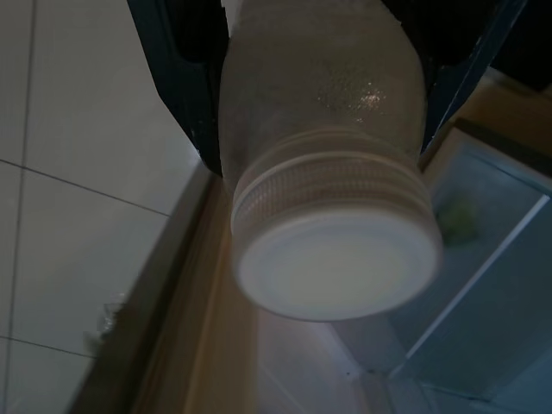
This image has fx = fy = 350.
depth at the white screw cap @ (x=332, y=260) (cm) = 6.4
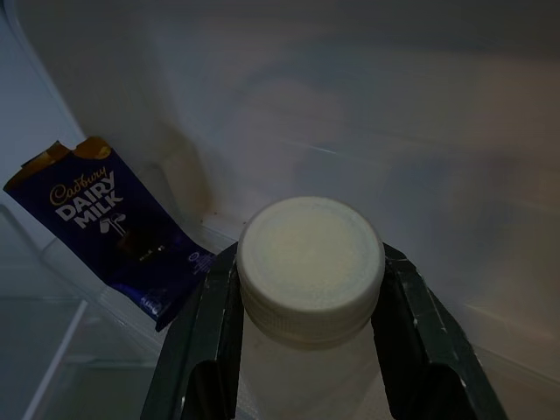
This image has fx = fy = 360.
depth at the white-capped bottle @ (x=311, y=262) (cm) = 8.2
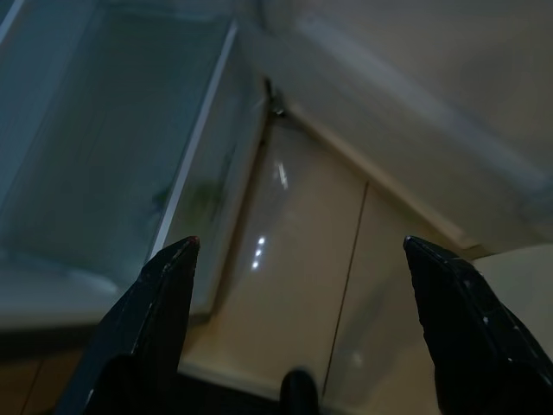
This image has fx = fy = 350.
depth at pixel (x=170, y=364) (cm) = 8.3
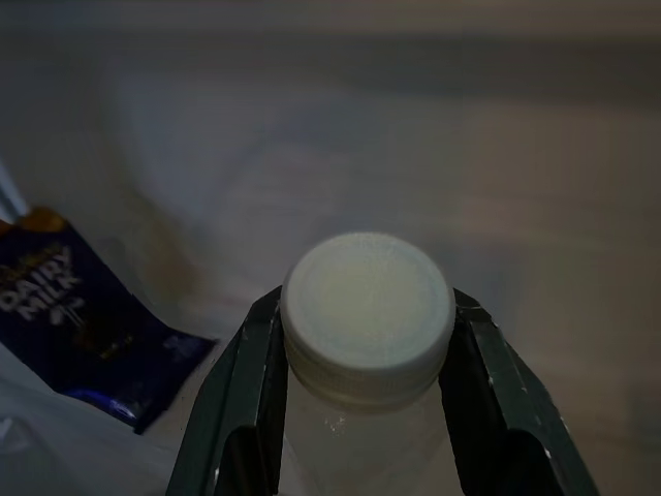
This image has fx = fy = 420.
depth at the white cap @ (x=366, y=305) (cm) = 8.2
